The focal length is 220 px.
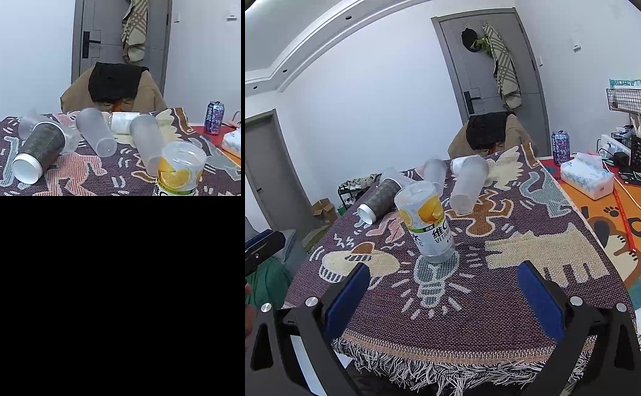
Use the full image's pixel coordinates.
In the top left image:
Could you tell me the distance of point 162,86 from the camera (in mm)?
2189

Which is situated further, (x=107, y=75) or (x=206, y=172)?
(x=107, y=75)

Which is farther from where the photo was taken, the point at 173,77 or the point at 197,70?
the point at 173,77

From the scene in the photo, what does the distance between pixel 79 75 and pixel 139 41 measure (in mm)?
600

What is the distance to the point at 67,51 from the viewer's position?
73.40 inches

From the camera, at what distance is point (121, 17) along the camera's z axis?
1.920 metres

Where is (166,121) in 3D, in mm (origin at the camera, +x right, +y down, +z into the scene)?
(164, 80, 765)

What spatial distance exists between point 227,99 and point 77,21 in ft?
4.406

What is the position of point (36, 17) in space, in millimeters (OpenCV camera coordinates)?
(-700, -721, 1704)

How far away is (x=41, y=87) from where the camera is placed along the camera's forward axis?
1.864 meters

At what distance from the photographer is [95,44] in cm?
191.5

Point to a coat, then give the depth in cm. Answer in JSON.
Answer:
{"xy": [112, 88], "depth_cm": 123.8}

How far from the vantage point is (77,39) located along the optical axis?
6.092 feet

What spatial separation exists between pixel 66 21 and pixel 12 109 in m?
0.907

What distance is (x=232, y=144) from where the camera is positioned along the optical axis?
59.8cm

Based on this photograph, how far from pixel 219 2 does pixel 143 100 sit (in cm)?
95.6

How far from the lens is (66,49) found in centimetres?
186.0

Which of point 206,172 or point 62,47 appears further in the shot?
point 62,47
